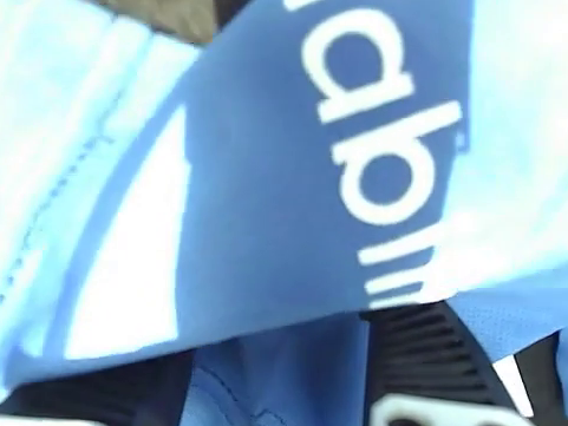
Is it point (536, 384) or point (52, 394) that's closer to the camera?
Point (52, 394).

Give me the depth of point (430, 353). Answer in cm.
9.5 cm.

What's the spatial distance between point (444, 411) and point (536, 384) (cm)?
10.2 cm.

